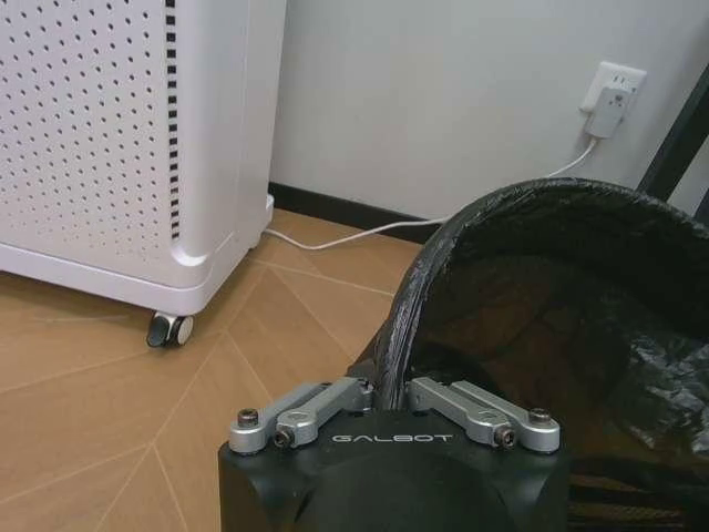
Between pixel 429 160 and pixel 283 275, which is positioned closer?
pixel 283 275

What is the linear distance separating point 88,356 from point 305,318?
0.303 m

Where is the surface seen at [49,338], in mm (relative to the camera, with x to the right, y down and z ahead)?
(-401, 88, 564)

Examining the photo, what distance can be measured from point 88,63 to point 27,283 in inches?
15.34

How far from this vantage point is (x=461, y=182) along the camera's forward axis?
920 mm

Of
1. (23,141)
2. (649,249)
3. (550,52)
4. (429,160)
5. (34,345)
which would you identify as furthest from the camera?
(429,160)

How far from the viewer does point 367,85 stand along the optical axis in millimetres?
854

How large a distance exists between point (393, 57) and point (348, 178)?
258 millimetres

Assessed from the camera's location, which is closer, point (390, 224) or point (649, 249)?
point (649, 249)

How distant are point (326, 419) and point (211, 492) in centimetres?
36.4

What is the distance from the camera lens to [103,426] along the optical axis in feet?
1.563

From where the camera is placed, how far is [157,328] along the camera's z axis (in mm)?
559

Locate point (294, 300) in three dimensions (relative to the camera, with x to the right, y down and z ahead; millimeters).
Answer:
(-106, 50, 741)

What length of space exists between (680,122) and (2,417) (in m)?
1.030

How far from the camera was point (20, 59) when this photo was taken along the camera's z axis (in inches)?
16.67

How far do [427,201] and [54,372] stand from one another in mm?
726

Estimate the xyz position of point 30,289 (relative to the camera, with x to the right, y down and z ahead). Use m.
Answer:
(-0.477, 0.027, 0.632)

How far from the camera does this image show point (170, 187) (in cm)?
47.4

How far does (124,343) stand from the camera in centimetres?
58.2

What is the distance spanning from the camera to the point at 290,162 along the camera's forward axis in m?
0.954

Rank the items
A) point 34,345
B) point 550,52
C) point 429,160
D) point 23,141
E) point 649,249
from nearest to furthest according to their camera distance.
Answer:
point 649,249, point 23,141, point 34,345, point 550,52, point 429,160

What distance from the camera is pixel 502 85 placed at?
82.0 cm

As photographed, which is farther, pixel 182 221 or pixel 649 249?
pixel 182 221
